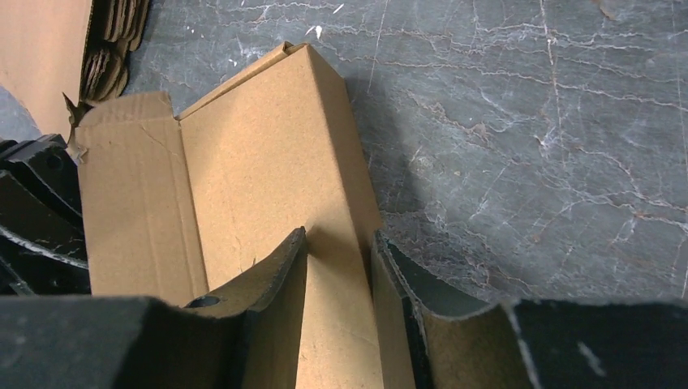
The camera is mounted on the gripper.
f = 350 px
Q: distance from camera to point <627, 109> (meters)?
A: ~0.137 metres
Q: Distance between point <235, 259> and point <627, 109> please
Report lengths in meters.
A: ~0.179 metres
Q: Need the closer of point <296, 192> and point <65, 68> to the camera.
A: Point <296, 192>
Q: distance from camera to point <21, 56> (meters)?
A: ~0.378 metres
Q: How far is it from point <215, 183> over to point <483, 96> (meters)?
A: ~0.137 metres
